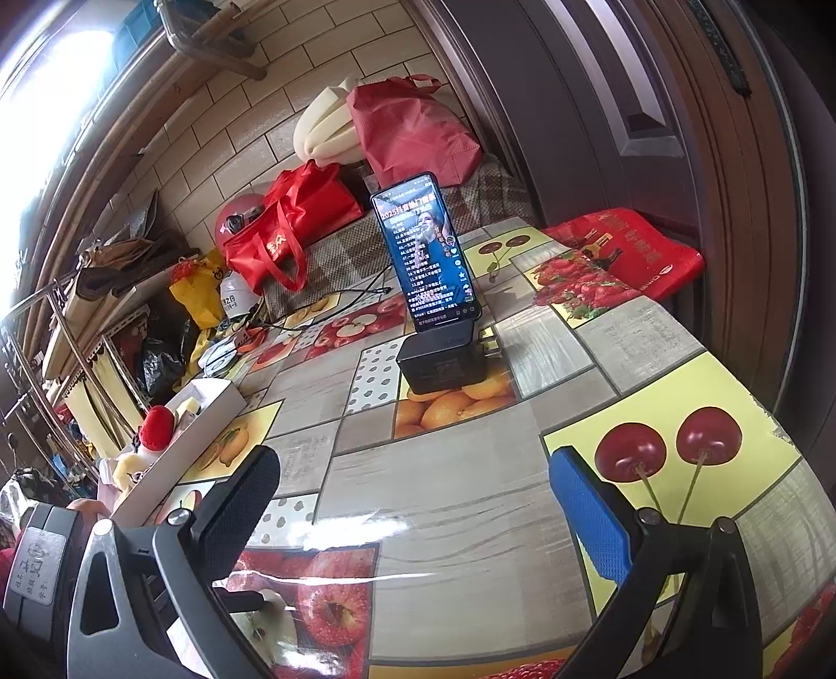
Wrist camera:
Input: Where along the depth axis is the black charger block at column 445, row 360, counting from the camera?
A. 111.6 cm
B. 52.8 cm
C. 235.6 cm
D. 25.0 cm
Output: D
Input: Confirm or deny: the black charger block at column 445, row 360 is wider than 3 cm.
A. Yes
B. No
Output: A
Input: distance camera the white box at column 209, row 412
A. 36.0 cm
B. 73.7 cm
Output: A
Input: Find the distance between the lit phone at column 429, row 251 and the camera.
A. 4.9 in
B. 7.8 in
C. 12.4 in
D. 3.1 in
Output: C
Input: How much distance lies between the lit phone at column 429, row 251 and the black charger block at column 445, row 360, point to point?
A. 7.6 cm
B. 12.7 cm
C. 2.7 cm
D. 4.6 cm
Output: B
